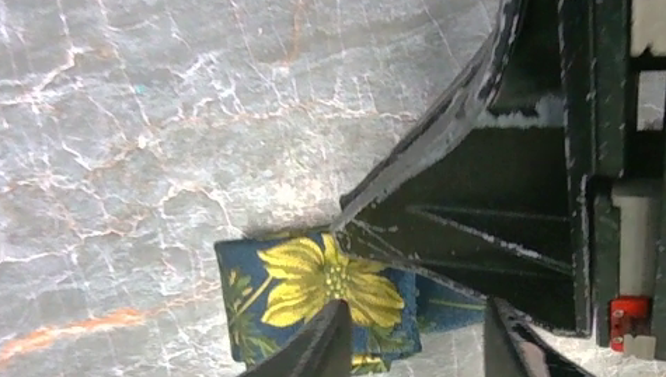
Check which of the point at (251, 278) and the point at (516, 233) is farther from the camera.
the point at (251, 278)

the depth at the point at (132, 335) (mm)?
234 mm

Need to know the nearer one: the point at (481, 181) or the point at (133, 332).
the point at (481, 181)

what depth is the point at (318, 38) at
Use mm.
221 mm

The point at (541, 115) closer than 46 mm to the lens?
no

